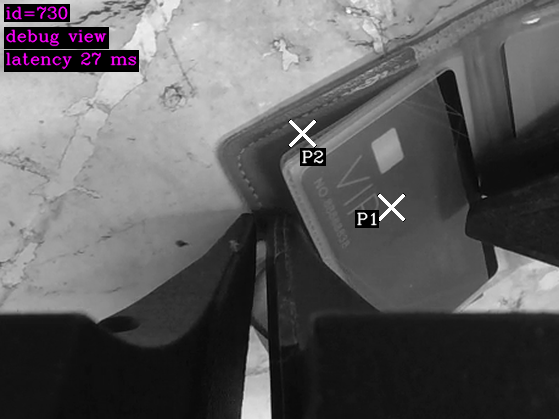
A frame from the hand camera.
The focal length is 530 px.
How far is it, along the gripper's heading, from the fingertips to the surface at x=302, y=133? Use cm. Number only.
1.4
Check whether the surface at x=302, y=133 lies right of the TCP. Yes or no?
yes
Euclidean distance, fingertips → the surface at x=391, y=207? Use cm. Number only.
3.7
